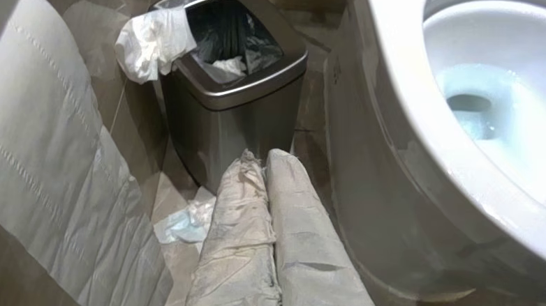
Q1. need width of the tissue scrap @ <155, 39>
(Unit: centimeters)
A1. 10.7 cm

Q2. Based on this photo, what's the distance between the tissue scrap @ <155, 39> and the bin @ <230, 111>? (Unit: centimeters)
A2. 14.9 cm

Q3. distance from camera to the bin? (Unit: centimeters)
A3. 64.3 cm

Q4. So how far away from us is the tissue scrap @ <155, 39> in this picture? (Unit: centimeters)
A4. 64.7 cm

